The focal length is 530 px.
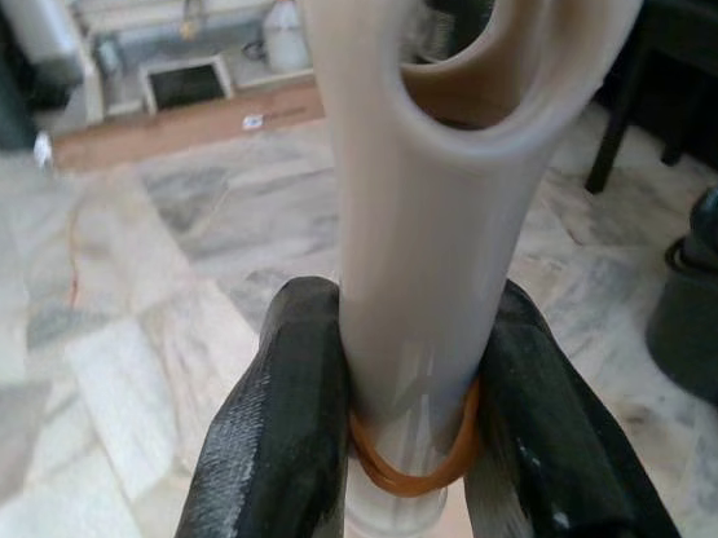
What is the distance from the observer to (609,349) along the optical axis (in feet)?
3.03

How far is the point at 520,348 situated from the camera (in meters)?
0.07

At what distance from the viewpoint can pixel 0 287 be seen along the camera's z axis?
104.0cm

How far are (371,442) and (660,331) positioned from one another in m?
0.95

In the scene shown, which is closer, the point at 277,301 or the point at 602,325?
the point at 277,301

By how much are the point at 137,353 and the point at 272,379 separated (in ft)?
3.13

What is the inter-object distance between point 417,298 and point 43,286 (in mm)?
1170

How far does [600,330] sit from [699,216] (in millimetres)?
255

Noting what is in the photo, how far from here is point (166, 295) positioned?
3.355 ft

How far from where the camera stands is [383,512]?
3.57 inches

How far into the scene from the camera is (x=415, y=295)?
61mm

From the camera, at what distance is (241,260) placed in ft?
3.56

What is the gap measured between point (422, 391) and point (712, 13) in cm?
107.4

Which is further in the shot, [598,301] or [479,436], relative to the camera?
[598,301]

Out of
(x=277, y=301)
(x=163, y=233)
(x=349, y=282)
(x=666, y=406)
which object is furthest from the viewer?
(x=163, y=233)

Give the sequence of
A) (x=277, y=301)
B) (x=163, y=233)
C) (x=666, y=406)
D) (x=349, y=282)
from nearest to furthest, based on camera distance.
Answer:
(x=349, y=282)
(x=277, y=301)
(x=666, y=406)
(x=163, y=233)

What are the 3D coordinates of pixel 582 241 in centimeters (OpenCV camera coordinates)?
(47.7, -5.9, 111.6)

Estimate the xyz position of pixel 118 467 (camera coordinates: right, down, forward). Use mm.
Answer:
(-365, 301, 792)

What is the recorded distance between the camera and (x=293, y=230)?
114.8 cm

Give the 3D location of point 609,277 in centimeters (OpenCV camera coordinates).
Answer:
(49.7, 1.7, 103.8)

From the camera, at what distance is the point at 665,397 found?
0.86 meters

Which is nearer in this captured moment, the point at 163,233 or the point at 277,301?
the point at 277,301

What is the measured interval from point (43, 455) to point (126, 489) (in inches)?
5.99
